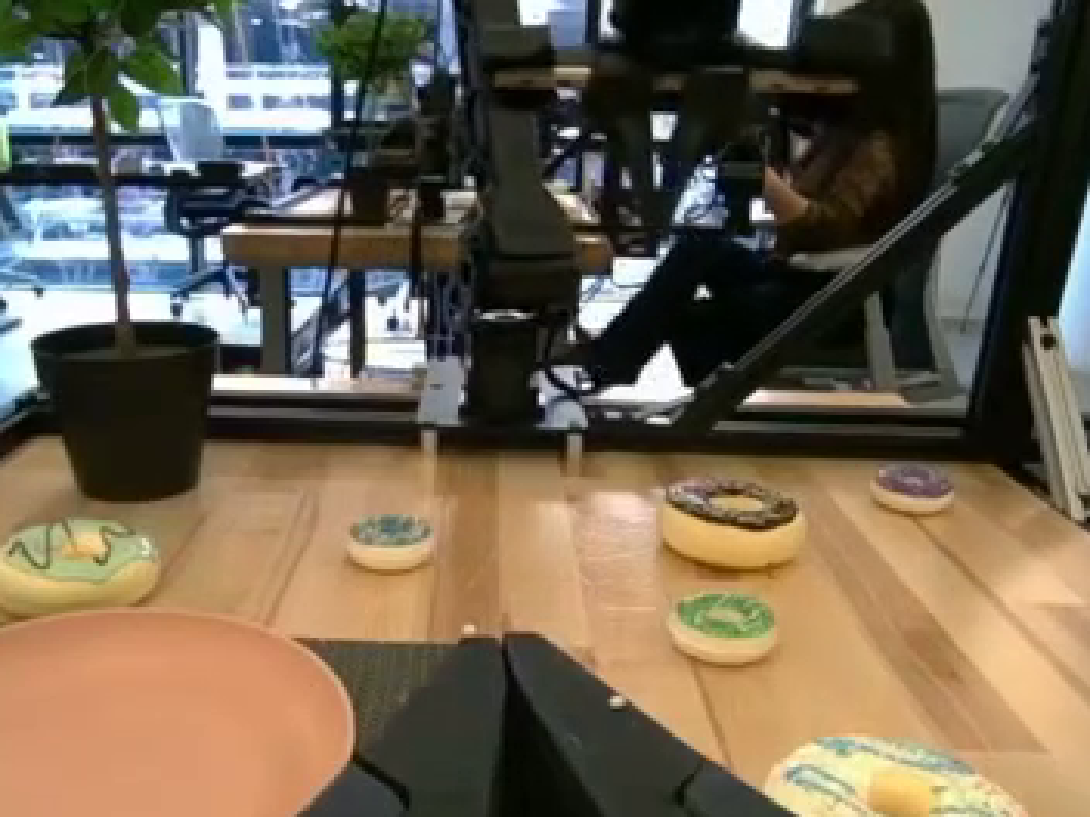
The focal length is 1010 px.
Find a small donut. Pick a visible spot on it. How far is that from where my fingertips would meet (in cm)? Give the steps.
Where the fingertips would meet: at (510, 687), depth ≈ 11.0 cm
Small donut: at (735, 527), depth ≈ 54.6 cm
Forward = object depth − fingertip depth = 54.6 − 11.0 = 43.6 cm
Right of the fingertips ≈ 16.3 cm
Down from the fingertips ≈ -1.1 cm
Distance = √(forward² + right² + down²) = √(43.6² + 16.3² + (-1.1)²) = 46.6 cm
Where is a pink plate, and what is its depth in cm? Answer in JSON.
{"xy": [109, 738], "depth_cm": 39.2}
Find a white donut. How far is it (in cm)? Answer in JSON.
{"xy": [899, 799], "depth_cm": 33.1}
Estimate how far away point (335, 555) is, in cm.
57.1
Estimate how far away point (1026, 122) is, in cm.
64.9
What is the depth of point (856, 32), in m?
0.440
